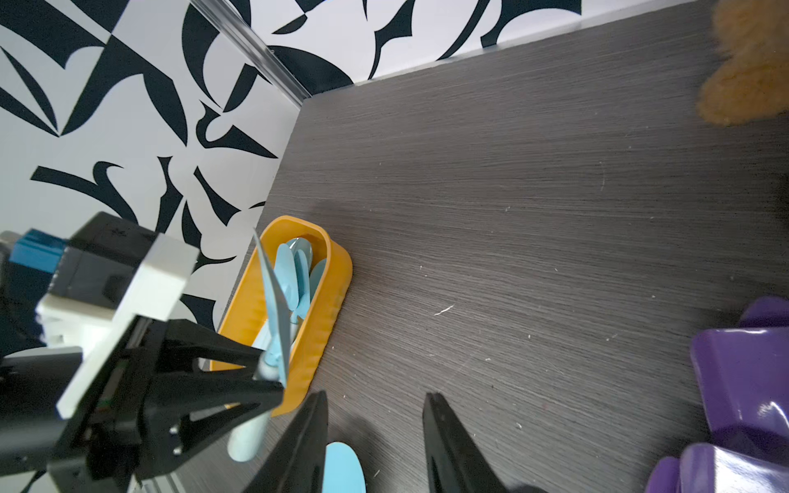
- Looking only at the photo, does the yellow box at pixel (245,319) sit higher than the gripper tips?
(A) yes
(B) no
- A
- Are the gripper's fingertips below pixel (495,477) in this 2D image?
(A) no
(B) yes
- A
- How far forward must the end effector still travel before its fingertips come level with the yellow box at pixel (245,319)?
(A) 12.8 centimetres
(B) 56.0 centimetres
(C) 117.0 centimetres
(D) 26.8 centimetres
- D
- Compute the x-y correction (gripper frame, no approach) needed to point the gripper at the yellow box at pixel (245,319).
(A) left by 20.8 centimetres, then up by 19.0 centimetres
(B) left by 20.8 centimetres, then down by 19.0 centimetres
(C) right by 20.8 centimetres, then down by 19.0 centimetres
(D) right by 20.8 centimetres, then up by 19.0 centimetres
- B
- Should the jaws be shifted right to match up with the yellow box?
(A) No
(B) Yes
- A
